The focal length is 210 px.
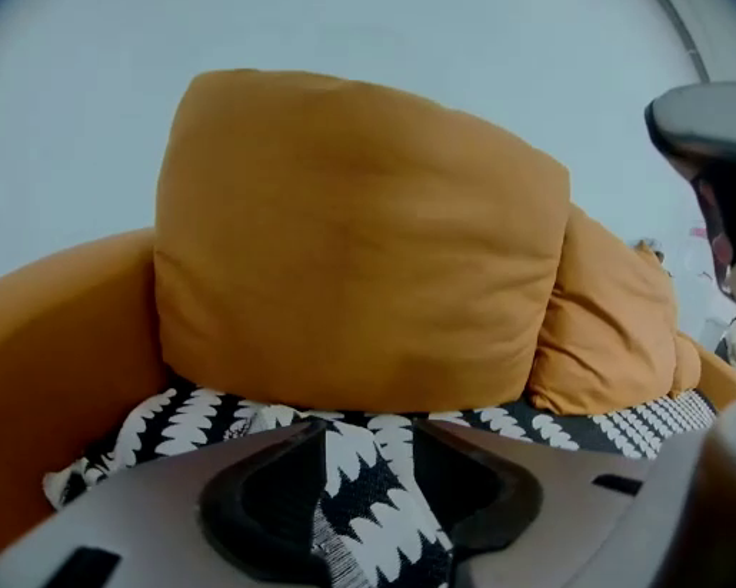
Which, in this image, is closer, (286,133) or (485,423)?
(286,133)

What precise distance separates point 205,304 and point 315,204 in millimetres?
135

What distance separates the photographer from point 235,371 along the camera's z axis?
0.190 metres

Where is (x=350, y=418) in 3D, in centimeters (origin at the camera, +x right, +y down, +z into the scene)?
(-1.8, 12.5, 19.3)

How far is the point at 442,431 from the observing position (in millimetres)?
70

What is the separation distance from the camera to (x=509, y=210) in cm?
18.1

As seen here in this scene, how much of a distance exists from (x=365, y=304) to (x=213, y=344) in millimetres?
157

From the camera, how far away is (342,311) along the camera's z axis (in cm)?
17.7

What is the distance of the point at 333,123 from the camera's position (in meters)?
0.145

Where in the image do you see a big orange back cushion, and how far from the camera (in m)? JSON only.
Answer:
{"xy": [359, 240], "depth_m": 0.166}

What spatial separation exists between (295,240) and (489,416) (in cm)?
27.7

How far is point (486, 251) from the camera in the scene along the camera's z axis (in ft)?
0.604

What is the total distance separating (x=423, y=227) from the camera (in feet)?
0.550

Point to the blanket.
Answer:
(372, 524)

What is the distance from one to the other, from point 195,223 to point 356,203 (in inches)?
5.44

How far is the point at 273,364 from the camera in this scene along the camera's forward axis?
0.612 feet

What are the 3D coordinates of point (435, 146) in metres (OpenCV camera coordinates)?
(0.053, -0.121, 0.156)

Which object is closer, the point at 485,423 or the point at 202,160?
the point at 202,160
